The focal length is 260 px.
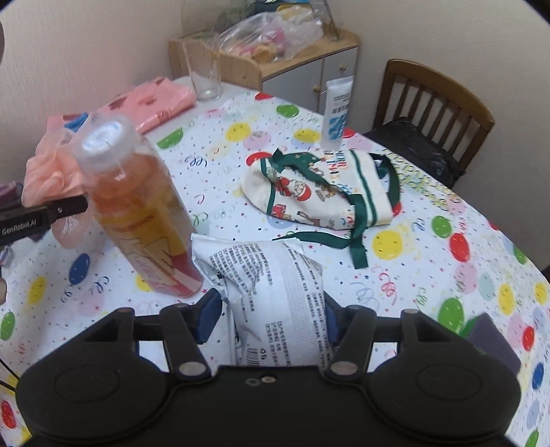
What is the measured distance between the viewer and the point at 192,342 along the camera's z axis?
71 millimetres

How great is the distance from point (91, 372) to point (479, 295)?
36.8cm

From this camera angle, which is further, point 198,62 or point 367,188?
point 198,62

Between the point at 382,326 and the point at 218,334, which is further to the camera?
the point at 218,334

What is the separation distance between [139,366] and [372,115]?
1.118 meters

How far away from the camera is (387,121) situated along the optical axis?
900 mm

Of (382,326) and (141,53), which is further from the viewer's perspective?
(141,53)

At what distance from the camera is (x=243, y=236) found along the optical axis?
0.288 m

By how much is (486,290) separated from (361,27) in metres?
0.931

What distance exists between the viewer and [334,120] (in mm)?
327

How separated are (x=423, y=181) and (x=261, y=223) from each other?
258 mm

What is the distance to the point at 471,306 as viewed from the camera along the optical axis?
23.4cm

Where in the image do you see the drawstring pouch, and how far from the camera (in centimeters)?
(320, 199), 28.2 centimeters

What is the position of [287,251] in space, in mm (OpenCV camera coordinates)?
(6, 15, 137)

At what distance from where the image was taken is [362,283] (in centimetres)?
25.6

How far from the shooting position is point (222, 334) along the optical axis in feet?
0.738

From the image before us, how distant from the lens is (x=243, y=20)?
0.506 meters

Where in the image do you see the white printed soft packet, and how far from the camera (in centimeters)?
(271, 296), 11.9 centimeters

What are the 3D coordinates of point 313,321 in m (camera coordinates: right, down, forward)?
(0.018, 0.046, 0.115)
